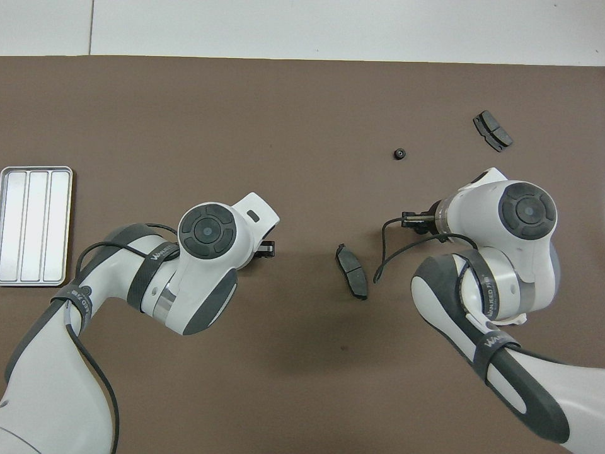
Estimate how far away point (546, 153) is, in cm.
90.5
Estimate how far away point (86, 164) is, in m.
0.89
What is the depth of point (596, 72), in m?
0.93
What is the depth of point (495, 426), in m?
0.83
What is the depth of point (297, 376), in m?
0.84
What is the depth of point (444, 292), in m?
0.54
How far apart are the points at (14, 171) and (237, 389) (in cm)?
63.2
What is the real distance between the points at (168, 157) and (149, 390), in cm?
46.6
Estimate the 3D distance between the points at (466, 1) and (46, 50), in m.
0.93
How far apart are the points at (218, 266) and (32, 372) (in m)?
0.22
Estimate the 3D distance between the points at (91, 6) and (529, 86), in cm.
96.2
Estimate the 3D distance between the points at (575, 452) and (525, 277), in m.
0.20
